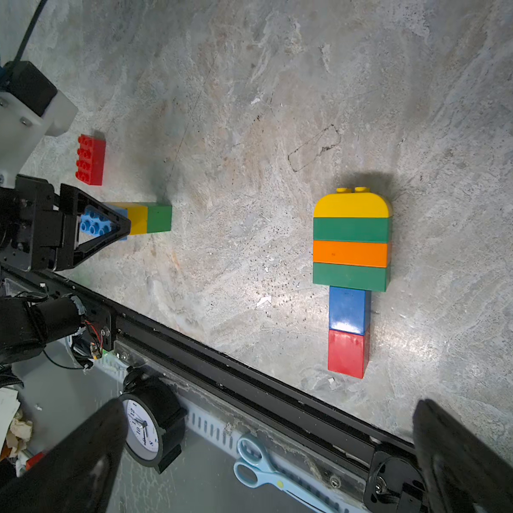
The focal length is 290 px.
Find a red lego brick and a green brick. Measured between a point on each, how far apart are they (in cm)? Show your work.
Red lego brick: pixel (92, 146), depth ≈ 41.8 cm
Green brick: pixel (351, 276), depth ≈ 25.1 cm
Offset across the image ≈ 36.5 cm
Depth offset = 41.8 - 25.1 = 16.7 cm
Straight-line distance = sqrt(offset across the image^2 + depth offset^2) = sqrt(36.5^2 + 16.7^2) = 40.1 cm
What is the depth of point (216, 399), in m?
0.384
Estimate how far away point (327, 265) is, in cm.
26.0
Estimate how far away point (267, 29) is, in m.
0.291
